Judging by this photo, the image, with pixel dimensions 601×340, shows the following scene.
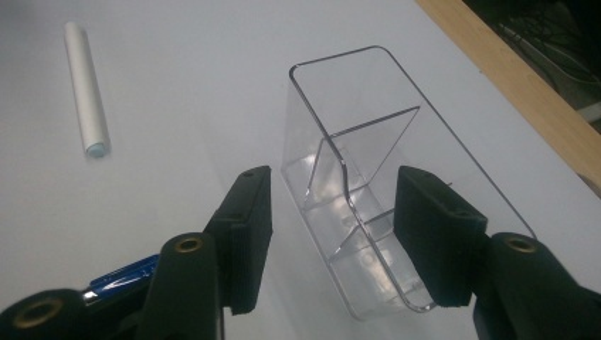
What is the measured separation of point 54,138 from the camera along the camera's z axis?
9.13 inches

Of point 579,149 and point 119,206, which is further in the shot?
point 579,149

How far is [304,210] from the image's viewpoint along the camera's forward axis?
0.733 feet

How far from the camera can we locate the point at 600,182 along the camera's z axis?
30.0cm

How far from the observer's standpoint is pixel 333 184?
0.153m

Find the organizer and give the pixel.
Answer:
[355, 121]

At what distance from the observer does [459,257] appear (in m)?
0.071

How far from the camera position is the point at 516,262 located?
62 millimetres

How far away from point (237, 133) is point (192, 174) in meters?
0.050

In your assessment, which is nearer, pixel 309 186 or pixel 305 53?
pixel 309 186

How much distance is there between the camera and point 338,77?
0.592 ft

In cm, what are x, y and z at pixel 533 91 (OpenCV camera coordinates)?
(27.0, -9.1, 35.3)

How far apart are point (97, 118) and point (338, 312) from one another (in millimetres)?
227

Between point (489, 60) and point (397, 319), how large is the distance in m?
0.329

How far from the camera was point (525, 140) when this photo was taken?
29.1cm

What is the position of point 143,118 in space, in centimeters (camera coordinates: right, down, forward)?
(-12.8, -4.2, 25.0)

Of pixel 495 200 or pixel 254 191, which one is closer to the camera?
pixel 254 191

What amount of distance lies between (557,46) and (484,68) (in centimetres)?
169.9
